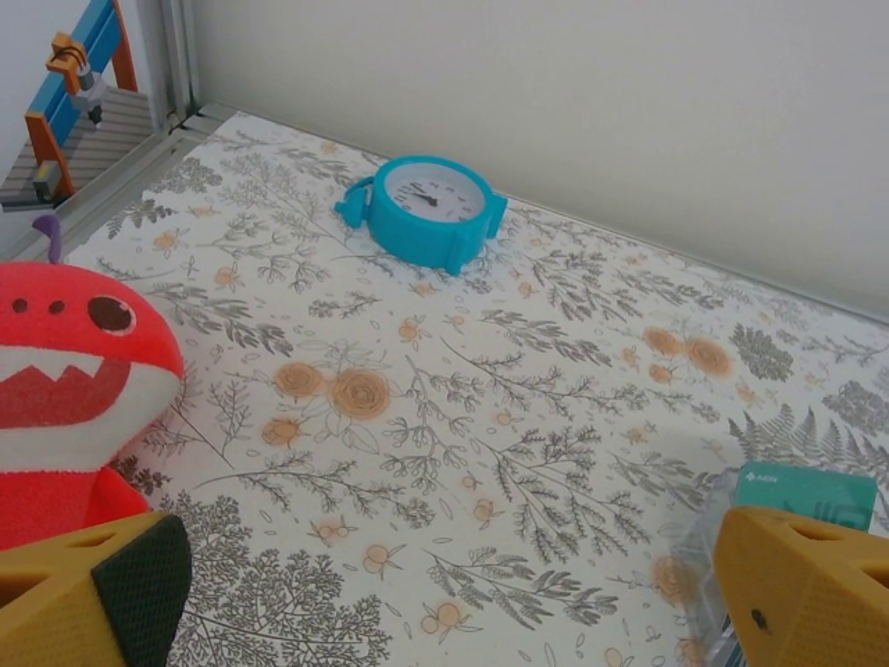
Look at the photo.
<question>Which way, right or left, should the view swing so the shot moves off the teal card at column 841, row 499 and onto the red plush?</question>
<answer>left</answer>
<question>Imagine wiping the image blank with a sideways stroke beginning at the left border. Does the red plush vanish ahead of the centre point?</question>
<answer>yes</answer>
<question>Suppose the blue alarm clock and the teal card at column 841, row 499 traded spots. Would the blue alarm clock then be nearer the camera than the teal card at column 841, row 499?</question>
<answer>yes</answer>
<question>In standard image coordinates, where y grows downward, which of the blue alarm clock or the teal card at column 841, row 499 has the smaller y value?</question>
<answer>the blue alarm clock</answer>
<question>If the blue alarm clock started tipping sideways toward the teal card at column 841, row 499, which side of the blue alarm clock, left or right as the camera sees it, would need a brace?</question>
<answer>right</answer>
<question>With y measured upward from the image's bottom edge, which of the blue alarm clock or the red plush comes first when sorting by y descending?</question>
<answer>the blue alarm clock</answer>
